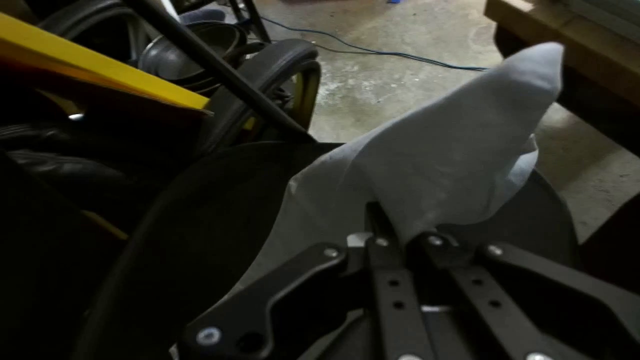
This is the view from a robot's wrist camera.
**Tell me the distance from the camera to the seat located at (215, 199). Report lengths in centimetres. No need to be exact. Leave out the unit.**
40

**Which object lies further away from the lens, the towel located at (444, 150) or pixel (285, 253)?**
pixel (285, 253)

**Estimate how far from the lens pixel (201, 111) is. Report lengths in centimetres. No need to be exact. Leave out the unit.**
59

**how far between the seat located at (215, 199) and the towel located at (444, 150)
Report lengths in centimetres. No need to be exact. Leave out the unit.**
31

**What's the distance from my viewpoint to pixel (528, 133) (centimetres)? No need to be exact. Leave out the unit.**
12

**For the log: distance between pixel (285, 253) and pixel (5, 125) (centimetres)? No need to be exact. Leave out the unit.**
48

